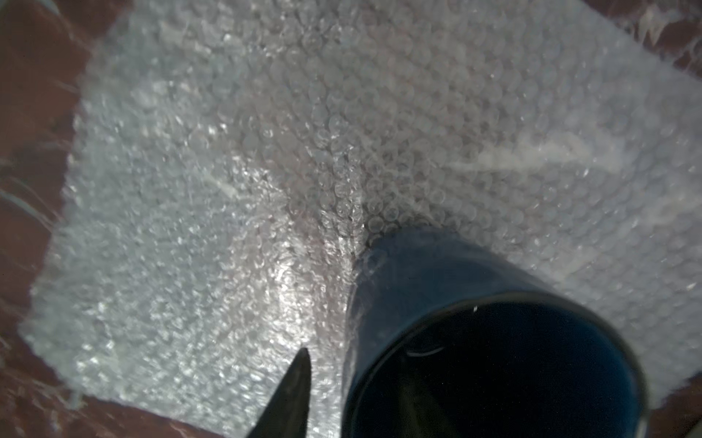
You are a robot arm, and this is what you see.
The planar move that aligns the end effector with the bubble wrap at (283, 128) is 36 mm left and 68 mm up.
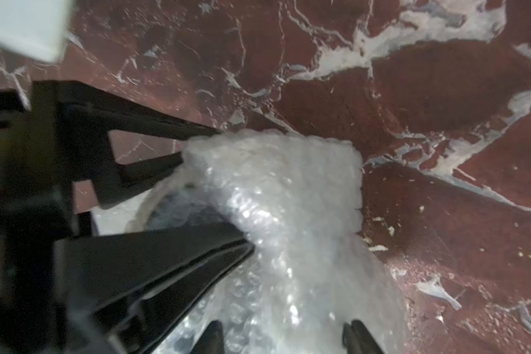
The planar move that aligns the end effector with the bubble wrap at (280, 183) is 2 mm left and 35 mm up.
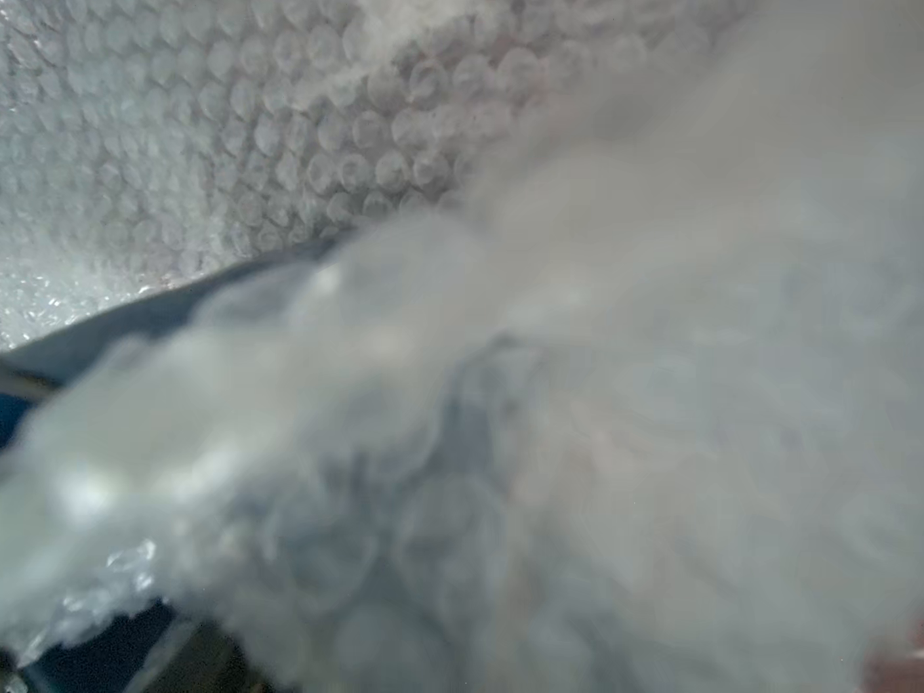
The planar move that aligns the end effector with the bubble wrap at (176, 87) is 71 mm left and 80 mm up.
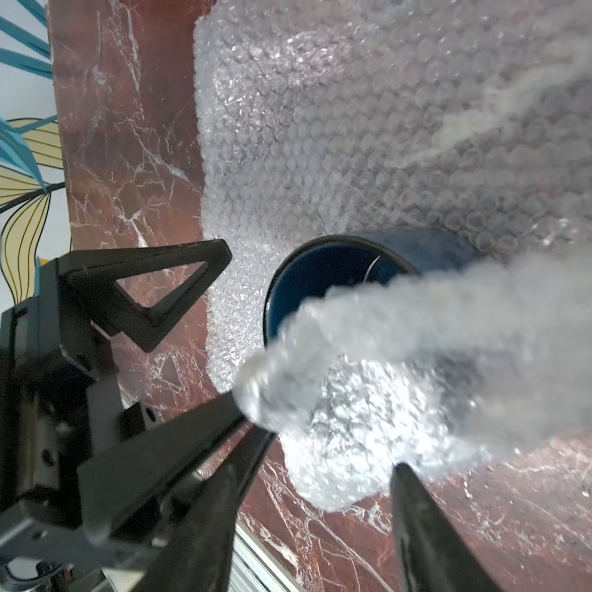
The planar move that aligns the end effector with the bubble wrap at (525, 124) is 95 mm right and 84 mm up.
